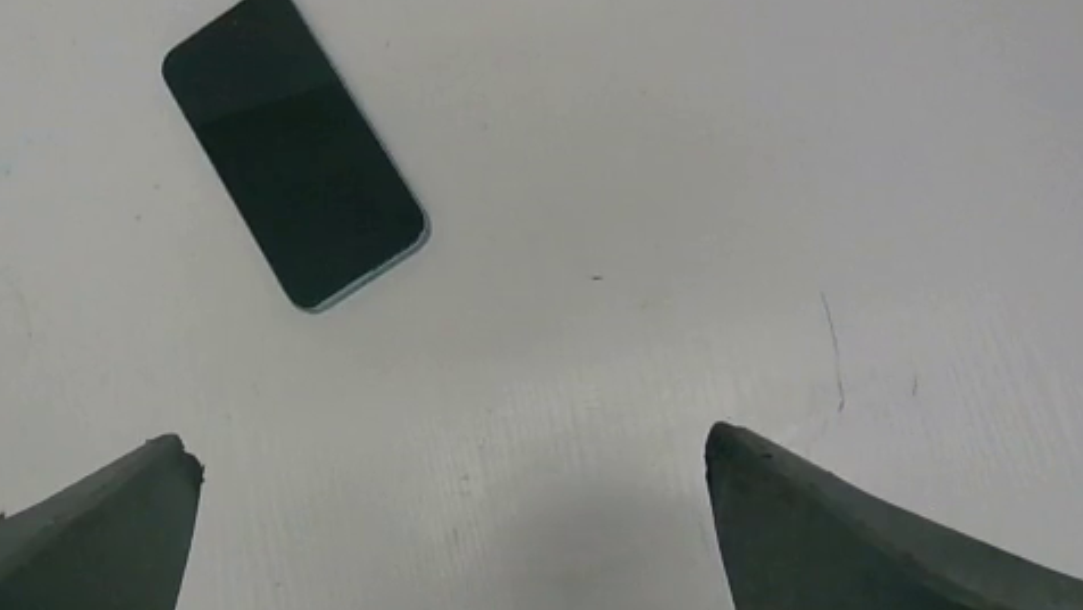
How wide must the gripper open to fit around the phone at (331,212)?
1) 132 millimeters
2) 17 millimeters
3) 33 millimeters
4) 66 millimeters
4)
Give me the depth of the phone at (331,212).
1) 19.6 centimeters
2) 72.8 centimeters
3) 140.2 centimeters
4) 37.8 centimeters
4)
